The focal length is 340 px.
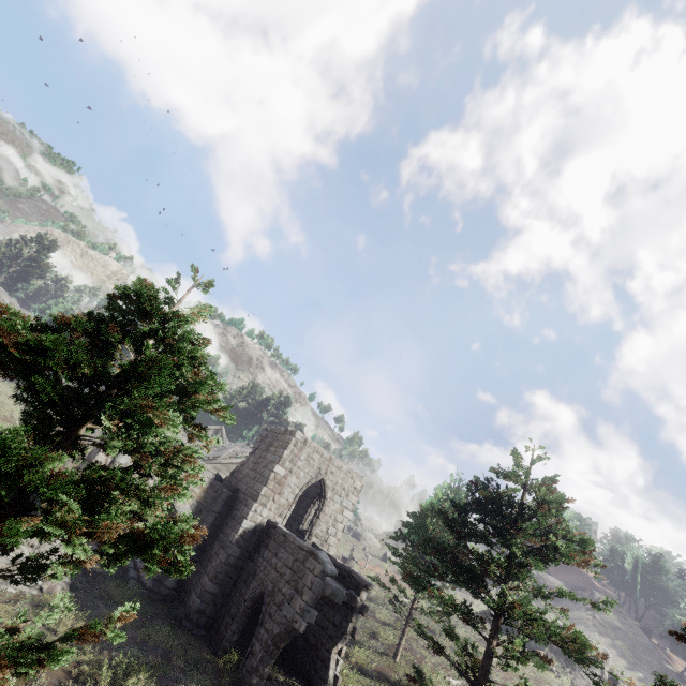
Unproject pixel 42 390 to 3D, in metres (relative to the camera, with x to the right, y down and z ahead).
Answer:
(-5.03, 0.80, 5.73)

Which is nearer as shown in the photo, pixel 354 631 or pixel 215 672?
pixel 215 672

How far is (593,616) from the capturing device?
163 ft

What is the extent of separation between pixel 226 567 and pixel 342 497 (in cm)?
705

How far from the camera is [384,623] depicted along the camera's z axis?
24.3 meters

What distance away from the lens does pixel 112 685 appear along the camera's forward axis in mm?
10359

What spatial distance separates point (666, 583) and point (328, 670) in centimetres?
7019

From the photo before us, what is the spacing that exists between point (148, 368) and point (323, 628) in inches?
616

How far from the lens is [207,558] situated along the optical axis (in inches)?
685

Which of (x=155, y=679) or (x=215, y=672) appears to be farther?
(x=215, y=672)

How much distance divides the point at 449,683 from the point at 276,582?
12.5 metres

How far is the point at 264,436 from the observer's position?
22.1 metres

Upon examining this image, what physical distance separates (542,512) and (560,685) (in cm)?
2835

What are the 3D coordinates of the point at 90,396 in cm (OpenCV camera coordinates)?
(-582, 122, 791)

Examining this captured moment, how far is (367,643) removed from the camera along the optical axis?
19.5m

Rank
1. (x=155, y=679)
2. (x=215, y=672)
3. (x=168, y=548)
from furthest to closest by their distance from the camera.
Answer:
1. (x=215, y=672)
2. (x=155, y=679)
3. (x=168, y=548)

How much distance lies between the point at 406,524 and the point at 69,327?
21491 millimetres

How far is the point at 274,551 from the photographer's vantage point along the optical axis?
51.7 feet

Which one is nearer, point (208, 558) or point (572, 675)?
point (208, 558)

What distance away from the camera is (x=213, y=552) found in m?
17.4

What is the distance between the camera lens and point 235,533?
1706 cm

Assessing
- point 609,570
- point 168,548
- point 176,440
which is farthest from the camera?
point 609,570

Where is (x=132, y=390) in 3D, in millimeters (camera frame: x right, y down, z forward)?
(-3629, 822, 5910)
